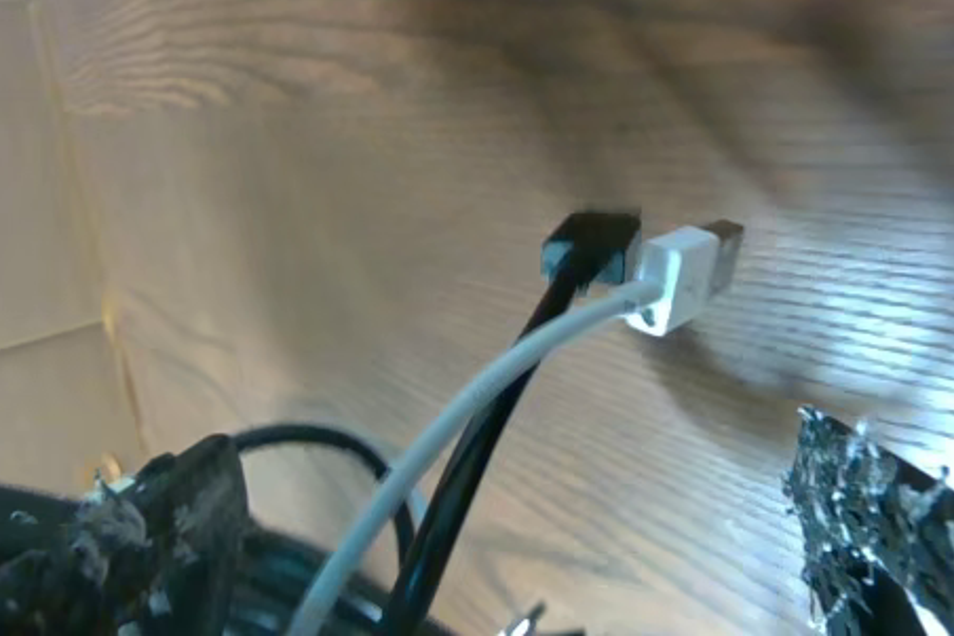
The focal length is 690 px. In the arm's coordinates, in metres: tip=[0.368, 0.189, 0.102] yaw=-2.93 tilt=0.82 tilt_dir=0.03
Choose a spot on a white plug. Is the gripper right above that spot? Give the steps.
White plug: pixel (687, 258)
Where the gripper would land: (835, 304)
Error right in the image ~ -0.023 m
Error up in the image ~ 0.014 m
Image right, in the arm's axes = (cos(yaw), sin(yaw)) = (cos(-2.93), sin(-2.93)) = (-0.978, -0.210)
Image up, in the arm's axes = (-sin(yaw), cos(yaw)) = (0.210, -0.978)
Move = error right * image right + error up * image up = -0.023 * (-0.978, -0.210) + 0.014 * (0.210, -0.978) = (0.025, -0.009) m
Target = tip + move = (0.368, 0.189) + (0.025, -0.009) = (0.393, 0.180) m
Distance to move = sqrt(0.025**2 + (-0.009)**2) = 0.027 m
Lined up (within 0.02 m)? 0.027 >= 0.02, so no
